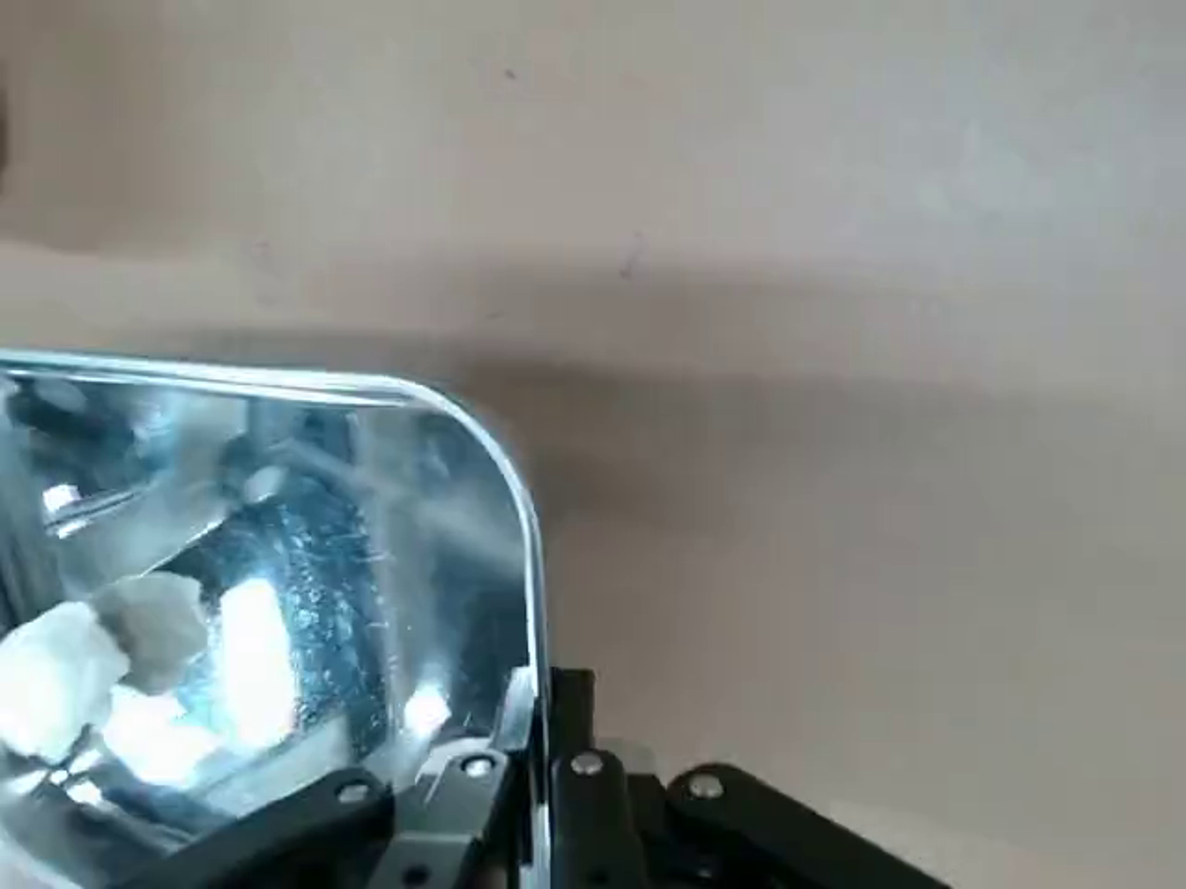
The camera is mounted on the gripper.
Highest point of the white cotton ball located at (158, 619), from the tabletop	19.4 centimetres
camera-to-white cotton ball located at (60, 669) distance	19.2 centimetres
